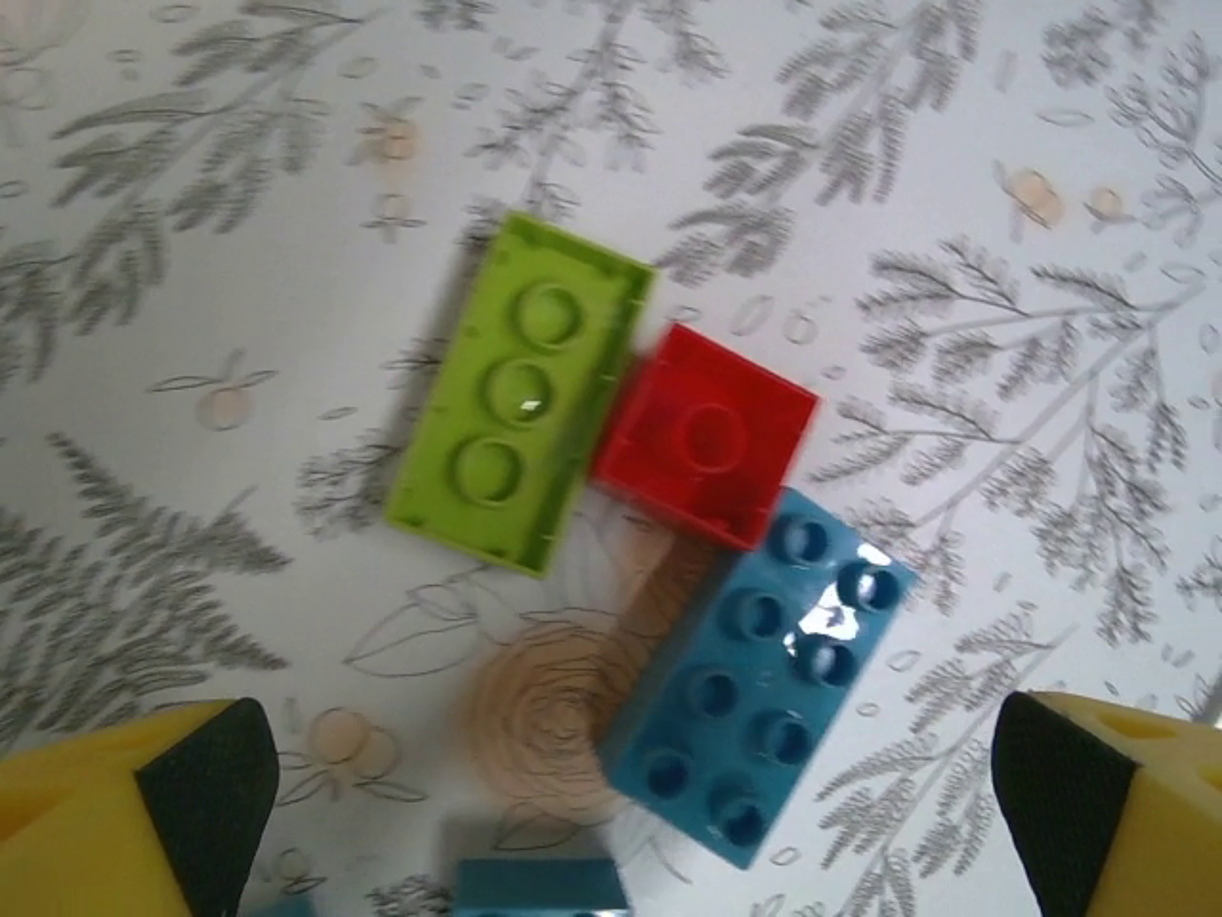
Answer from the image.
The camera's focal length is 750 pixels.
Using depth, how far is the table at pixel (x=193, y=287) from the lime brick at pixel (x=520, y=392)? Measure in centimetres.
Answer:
Roughly 6.8 cm
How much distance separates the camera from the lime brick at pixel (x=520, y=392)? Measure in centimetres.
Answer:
Roughly 14.3 cm
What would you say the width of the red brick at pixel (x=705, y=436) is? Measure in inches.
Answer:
Roughly 1.3 in
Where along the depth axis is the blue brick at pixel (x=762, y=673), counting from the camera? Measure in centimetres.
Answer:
Roughly 13.5 cm
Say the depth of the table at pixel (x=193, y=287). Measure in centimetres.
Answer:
Roughly 14.5 cm
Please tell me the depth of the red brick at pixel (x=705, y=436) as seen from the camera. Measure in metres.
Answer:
Roughly 0.137 m
